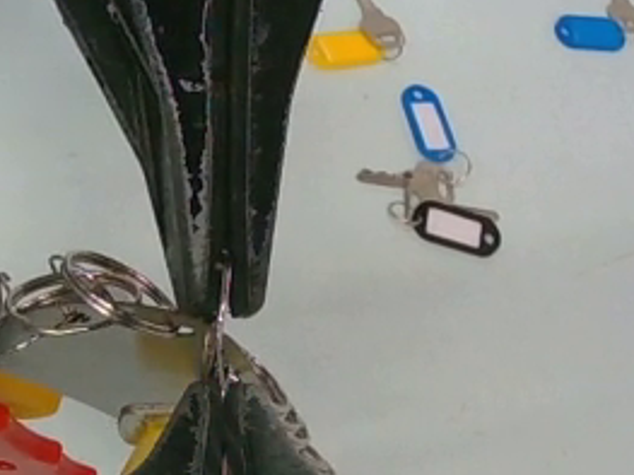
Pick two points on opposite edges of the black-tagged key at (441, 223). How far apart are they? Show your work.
True span ≈ 4.9 cm
Opposite edges: (410, 216), (499, 238)
Apparent span = √((499 - 410)² + (238 - 216)²) = 92 px
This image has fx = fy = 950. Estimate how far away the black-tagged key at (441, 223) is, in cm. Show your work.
Depth = focal length · true span / apparent span = 950 · 4.9 / 92 = 50.6 cm
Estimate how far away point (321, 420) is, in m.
0.42
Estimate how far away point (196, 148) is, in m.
0.14
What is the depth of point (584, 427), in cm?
45.5
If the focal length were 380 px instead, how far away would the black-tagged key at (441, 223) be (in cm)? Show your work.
Depth = focal length · true span / apparent span = 380 · 4.9 / 92 = 20.2 cm
